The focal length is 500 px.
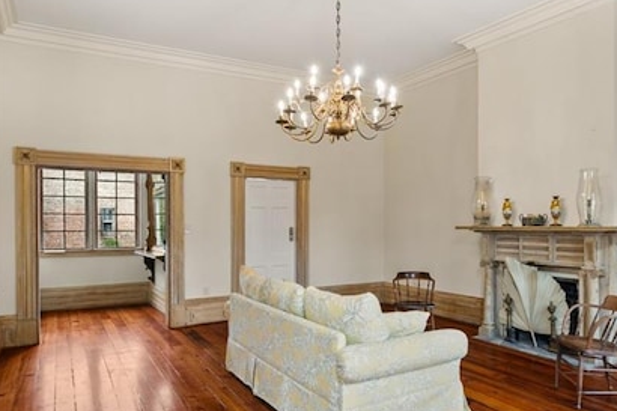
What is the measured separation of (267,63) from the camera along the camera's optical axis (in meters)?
7.09

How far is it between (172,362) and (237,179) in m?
2.80

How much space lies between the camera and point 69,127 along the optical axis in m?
6.15

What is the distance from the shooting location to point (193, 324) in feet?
21.7

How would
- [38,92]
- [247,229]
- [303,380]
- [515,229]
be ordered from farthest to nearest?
[247,229]
[38,92]
[515,229]
[303,380]

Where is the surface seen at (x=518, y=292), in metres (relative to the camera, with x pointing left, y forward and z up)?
(-2.29, 5.18, -0.95)

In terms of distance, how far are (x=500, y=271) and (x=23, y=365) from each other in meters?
5.05

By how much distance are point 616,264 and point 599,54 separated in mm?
1990

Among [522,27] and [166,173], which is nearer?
[522,27]

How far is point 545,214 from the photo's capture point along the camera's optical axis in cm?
500

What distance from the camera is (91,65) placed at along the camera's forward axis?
6301 mm

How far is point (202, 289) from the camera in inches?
266

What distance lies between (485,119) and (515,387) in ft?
10.3

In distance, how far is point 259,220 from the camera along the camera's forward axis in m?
7.25

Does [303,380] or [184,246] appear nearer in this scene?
[303,380]

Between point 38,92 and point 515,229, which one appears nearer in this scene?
point 515,229

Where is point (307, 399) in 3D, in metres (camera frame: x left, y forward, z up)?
(0.00, 3.15, -1.26)

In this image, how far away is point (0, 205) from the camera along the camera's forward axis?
575 cm

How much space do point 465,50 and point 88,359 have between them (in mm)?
5661

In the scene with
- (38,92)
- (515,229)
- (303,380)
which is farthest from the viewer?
(38,92)

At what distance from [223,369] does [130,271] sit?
4552 mm

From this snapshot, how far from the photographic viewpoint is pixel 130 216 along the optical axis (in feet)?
30.0

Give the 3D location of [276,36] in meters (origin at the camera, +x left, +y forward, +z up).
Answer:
(0.36, 6.07, 1.98)
